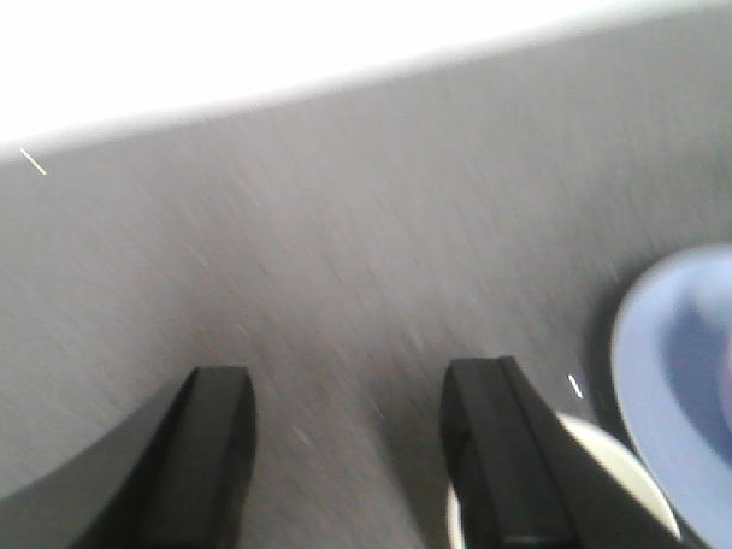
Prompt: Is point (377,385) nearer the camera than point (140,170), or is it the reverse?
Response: Point (377,385), by the look of it.

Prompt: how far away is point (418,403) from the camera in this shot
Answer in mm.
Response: 400 mm, roughly.

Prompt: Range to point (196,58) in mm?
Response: 513 mm, roughly.

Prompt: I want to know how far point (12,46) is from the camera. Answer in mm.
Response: About 449 mm from the camera.

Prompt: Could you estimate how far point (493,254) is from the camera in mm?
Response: About 471 mm from the camera.

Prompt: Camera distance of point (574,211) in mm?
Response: Roughly 498 mm.

